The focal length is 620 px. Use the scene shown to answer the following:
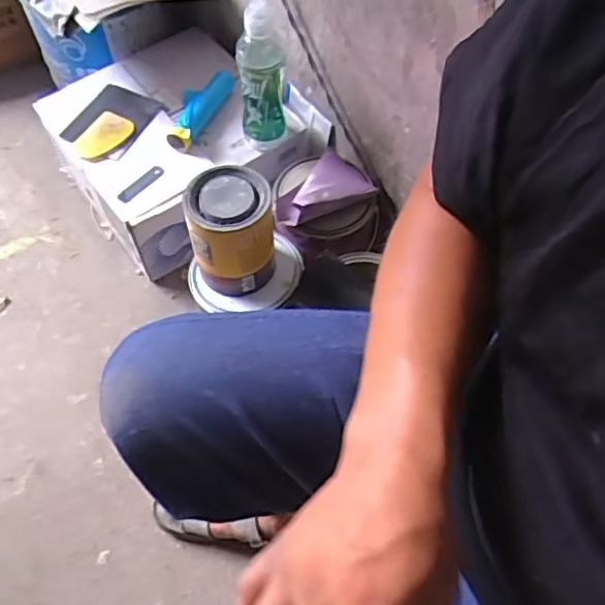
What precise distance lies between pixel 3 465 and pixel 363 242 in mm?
615

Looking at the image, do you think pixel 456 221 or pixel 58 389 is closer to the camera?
pixel 456 221

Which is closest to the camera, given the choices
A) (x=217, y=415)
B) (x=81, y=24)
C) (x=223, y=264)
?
(x=217, y=415)

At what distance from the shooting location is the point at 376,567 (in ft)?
0.869

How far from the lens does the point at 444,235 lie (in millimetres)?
375

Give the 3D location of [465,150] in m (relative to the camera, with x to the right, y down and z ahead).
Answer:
(0.093, -0.087, 0.353)

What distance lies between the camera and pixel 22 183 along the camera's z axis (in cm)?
114.9

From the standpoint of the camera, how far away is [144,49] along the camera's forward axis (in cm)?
108.9

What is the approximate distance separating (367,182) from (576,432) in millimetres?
686

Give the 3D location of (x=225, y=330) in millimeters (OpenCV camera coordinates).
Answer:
(-59, 22, 475)

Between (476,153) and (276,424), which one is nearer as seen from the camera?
(476,153)

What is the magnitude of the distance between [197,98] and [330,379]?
672 millimetres

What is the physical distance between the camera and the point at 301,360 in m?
0.461

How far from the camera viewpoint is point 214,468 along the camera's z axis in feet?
1.562

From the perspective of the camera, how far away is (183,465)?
47.1cm

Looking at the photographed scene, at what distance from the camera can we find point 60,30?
3.003ft

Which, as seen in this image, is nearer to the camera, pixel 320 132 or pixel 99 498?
pixel 99 498

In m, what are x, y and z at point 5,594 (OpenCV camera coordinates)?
(-0.378, 0.371, 0.784)

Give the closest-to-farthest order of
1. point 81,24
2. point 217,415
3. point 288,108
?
point 217,415
point 81,24
point 288,108

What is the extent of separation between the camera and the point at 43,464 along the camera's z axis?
87.5 cm

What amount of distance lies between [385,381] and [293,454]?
0.510ft

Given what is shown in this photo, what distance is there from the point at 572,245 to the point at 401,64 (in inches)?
22.97

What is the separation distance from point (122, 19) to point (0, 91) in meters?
0.471
